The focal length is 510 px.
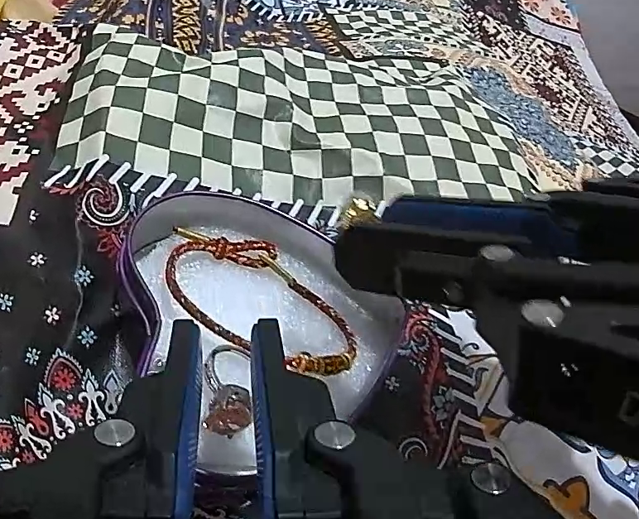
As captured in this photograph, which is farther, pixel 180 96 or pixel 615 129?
pixel 615 129

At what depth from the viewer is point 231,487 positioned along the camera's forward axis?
13.1 centimetres

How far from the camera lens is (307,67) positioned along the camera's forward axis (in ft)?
0.936

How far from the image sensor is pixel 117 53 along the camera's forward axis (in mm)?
226

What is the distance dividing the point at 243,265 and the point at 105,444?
0.360ft

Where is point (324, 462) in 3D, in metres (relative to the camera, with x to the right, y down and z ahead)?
(0.002, 0.033, 0.078)

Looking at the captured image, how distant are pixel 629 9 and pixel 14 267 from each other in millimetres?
2125

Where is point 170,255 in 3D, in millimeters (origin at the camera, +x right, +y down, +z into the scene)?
(-49, -1, 163)

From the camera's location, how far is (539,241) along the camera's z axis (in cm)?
12.8

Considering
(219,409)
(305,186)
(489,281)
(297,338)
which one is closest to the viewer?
(489,281)

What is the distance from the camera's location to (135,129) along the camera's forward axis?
0.664 feet

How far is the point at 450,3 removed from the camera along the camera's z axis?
57.2 centimetres

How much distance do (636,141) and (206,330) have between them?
0.674m

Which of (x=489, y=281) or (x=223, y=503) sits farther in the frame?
(x=223, y=503)

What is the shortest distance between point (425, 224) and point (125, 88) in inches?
5.84

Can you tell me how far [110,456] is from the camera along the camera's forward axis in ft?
0.237

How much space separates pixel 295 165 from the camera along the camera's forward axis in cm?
24.0

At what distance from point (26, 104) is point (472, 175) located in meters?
0.232

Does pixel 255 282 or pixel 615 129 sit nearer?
pixel 255 282

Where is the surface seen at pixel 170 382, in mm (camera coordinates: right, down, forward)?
(-29, 24, 95)

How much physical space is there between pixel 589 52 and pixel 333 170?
1.959m

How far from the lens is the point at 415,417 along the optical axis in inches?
7.47

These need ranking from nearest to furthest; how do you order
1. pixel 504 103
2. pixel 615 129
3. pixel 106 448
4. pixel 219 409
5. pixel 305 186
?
pixel 106 448, pixel 219 409, pixel 305 186, pixel 504 103, pixel 615 129
